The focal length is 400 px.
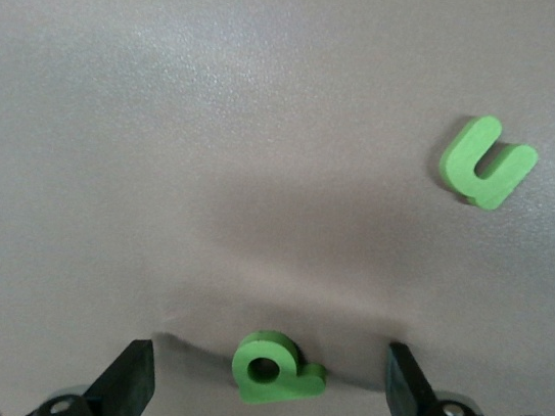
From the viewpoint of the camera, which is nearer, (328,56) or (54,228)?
(328,56)

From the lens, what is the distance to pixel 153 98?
141mm

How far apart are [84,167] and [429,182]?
12.4 centimetres

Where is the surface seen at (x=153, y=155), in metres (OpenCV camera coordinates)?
(-0.044, -0.019, 0.144)

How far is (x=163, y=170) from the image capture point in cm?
14.5

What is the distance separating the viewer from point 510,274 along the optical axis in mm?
134

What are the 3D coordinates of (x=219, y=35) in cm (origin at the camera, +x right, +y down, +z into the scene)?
(-2.0, -5.8, 13.5)

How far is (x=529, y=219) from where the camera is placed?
0.130 meters

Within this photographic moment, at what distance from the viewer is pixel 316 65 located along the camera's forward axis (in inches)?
5.21

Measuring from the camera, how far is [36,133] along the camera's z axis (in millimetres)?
149

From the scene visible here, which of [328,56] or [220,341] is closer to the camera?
[328,56]

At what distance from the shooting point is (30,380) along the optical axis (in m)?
0.165

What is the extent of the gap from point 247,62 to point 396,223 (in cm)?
7.5

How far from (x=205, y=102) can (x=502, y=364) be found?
0.142 meters

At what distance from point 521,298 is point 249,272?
97mm

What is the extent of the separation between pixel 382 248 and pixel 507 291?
0.152 ft

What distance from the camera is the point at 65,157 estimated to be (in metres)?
0.149

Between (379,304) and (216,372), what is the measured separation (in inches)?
2.70

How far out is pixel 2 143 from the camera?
0.151 metres

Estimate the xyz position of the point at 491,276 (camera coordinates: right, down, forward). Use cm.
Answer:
(7.5, 2.4, 13.5)

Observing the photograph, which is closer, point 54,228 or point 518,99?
point 518,99
